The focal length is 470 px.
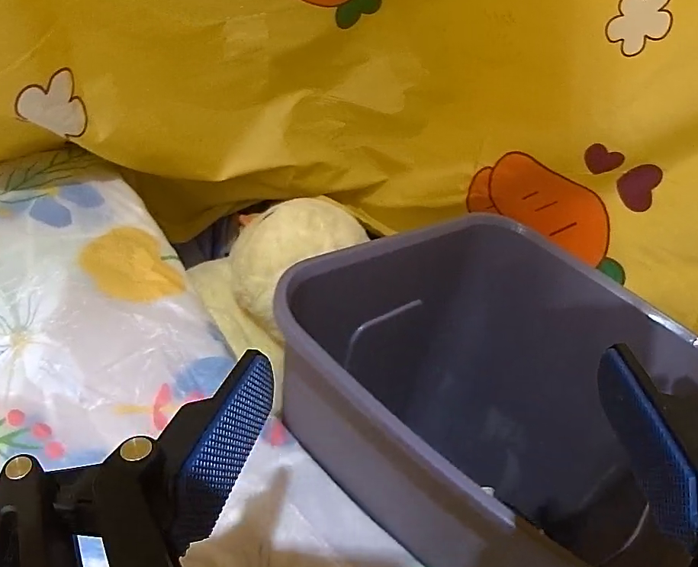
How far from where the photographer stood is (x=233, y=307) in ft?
1.265

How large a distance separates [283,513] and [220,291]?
0.741ft

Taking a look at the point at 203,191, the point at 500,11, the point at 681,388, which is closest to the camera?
the point at 681,388

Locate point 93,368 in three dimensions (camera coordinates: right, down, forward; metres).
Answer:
(-0.149, 0.052, 0.237)

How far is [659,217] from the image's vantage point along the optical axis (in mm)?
351

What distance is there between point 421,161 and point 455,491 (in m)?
0.419

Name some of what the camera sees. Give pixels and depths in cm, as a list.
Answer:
- flowered sheet (44, 310): 24.6 cm

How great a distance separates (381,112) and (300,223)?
7.48 inches

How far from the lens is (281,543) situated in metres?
0.197

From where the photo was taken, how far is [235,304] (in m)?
0.388

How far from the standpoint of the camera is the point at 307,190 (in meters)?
0.495

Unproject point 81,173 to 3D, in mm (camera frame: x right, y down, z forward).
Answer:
(-229, -83, 336)

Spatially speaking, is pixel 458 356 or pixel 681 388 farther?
pixel 458 356

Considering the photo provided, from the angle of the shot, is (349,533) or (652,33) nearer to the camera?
(349,533)

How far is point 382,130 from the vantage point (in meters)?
0.497

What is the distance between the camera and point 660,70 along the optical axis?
281 mm

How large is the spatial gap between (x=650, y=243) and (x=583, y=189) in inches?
3.29

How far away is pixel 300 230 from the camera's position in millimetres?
371
